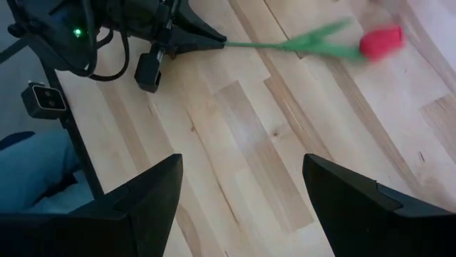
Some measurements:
the bud width estimate: 3.7 centimetres
the bud range from camera: 28.9 centimetres
